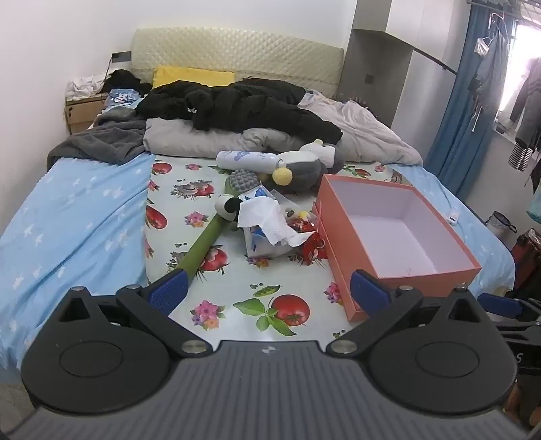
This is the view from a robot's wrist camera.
**Could you estimate how far the point at (136, 309) is from the camera?**
Somewhere near 7.2 cm.

**distance from camera to the point at (212, 253)?**
The camera is 51.0 cm from the point at (212, 253).

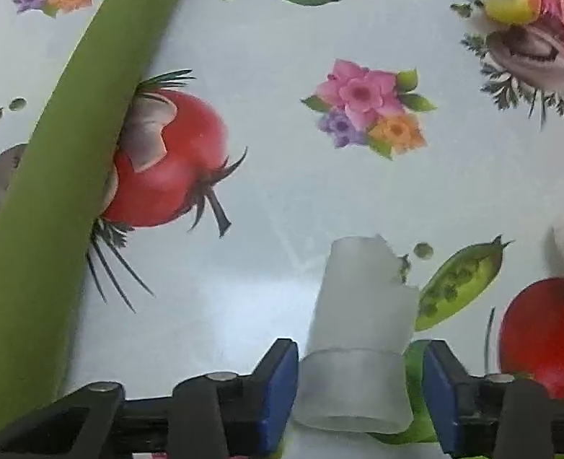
**Could you estimate how far the point at (543, 335) is from the camera?**
Somewhere near 18.9 cm.

**distance from camera to the point at (494, 390)?**
The camera is 10.1 cm from the point at (494, 390).

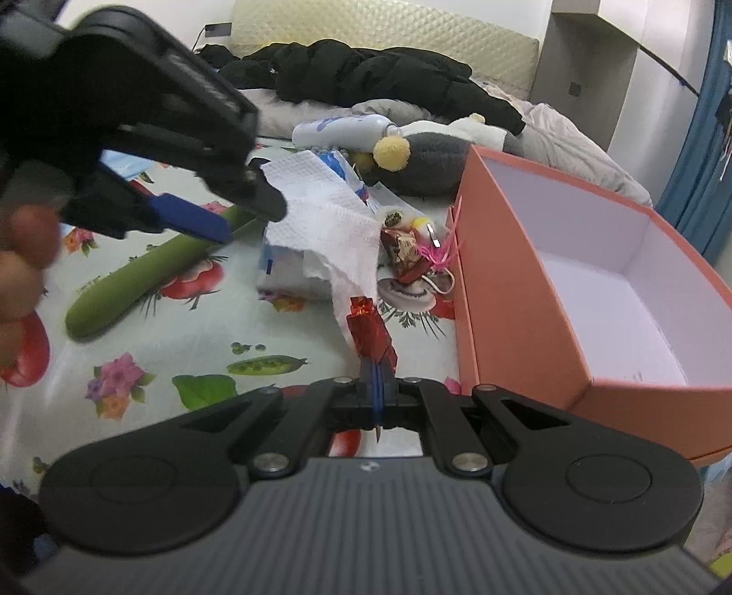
**Could you estimate how far the point at (647, 347) is from the camera?**
Somewhere near 30.4 cm.

**distance from camera to the point at (385, 129)?**
The camera is 43.6 cm from the point at (385, 129).

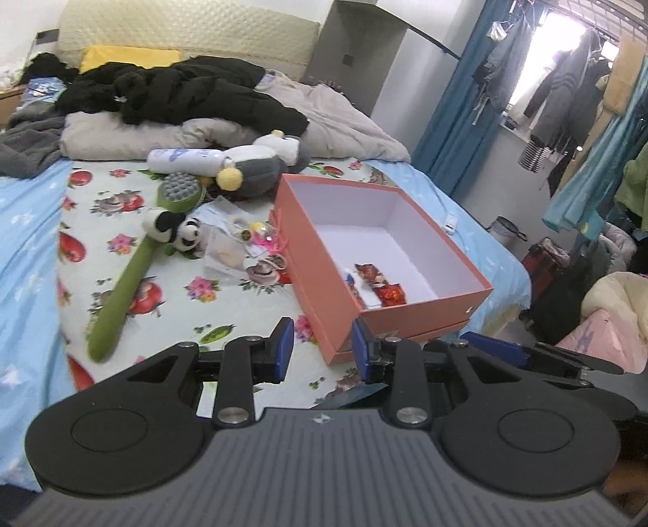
**Could you estimate how far the point at (307, 58) is from the camera?**
Somewhere near 194.1 cm.

**distance from camera to the point at (504, 401)?**
The camera is 5.8 cm from the point at (504, 401).

